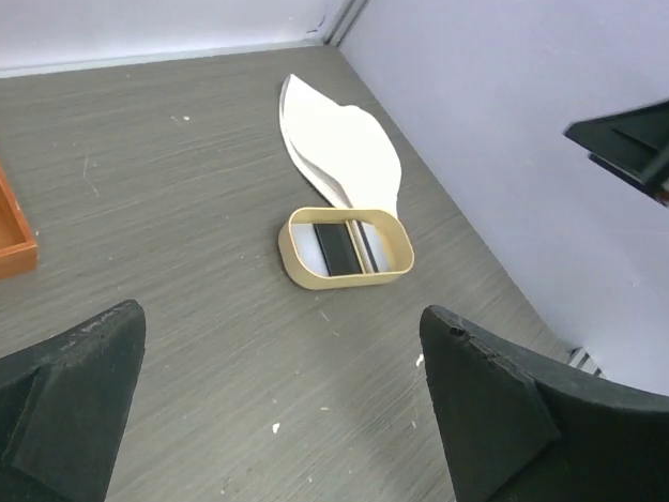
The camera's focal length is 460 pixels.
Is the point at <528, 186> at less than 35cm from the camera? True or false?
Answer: false
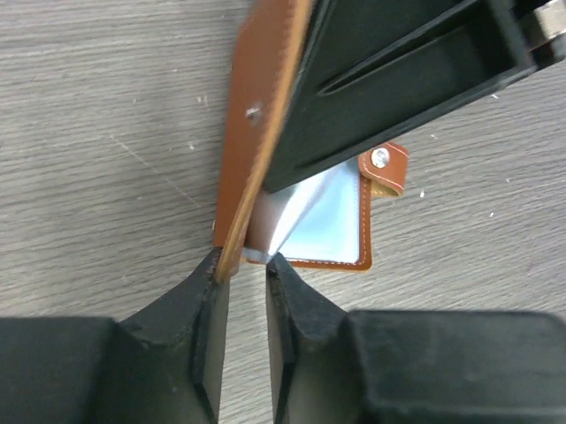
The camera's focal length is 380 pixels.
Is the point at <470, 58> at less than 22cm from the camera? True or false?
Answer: true
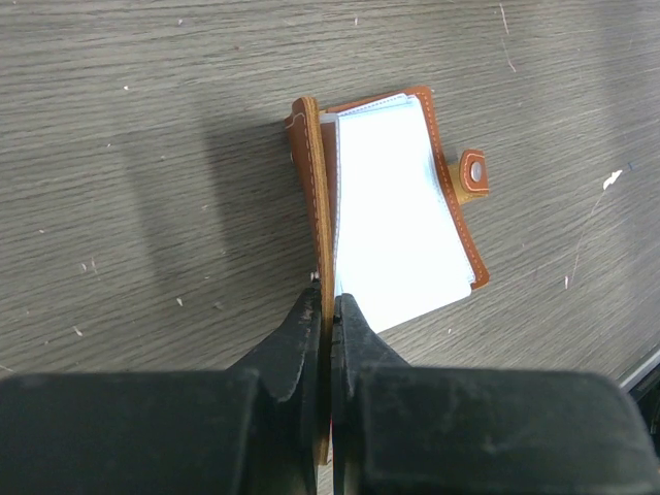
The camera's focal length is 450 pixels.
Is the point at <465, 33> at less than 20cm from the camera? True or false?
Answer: false
